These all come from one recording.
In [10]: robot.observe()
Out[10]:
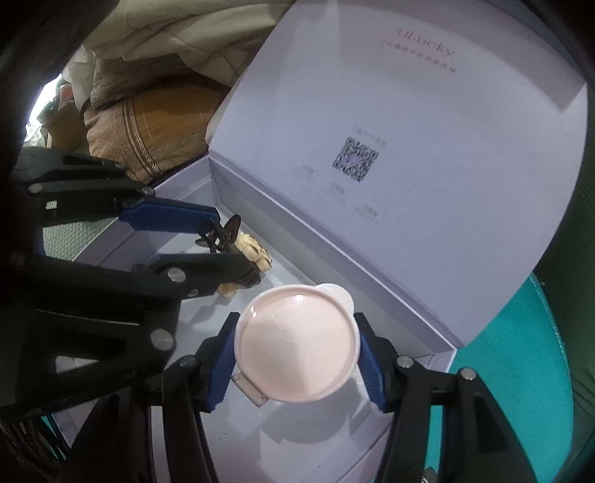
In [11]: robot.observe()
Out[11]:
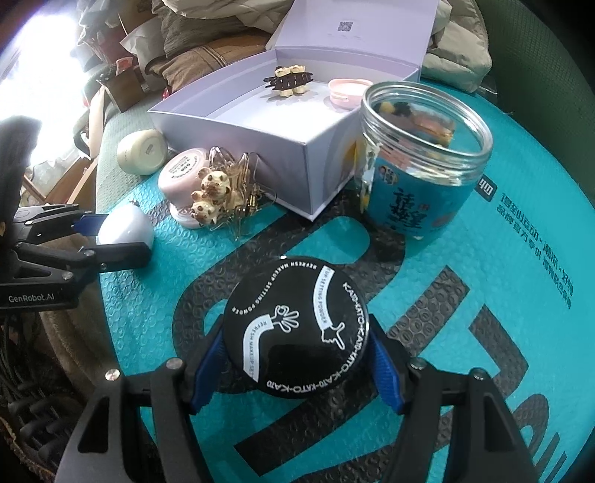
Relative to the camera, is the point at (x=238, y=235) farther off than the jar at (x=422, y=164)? yes
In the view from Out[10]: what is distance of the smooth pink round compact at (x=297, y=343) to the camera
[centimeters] 10.3 centimeters
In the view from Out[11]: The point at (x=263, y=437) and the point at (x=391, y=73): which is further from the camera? the point at (x=391, y=73)
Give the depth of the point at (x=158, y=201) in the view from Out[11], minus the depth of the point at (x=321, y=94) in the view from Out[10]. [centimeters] 6.6 centimeters
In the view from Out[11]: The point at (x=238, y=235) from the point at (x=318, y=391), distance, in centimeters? 11.2 centimeters
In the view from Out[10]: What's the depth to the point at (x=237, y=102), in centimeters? 14.7 centimeters
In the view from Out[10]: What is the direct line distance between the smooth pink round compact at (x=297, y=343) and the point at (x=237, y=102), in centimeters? 17.4 centimeters
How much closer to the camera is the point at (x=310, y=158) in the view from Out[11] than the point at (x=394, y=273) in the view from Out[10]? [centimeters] 2.1 centimeters
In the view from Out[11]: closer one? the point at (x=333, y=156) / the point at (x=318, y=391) the point at (x=318, y=391)
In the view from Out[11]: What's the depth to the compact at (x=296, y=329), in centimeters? 9.2 centimeters
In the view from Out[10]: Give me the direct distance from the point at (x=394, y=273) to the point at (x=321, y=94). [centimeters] 12.0 centimeters
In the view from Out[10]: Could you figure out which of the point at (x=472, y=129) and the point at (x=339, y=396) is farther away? the point at (x=339, y=396)
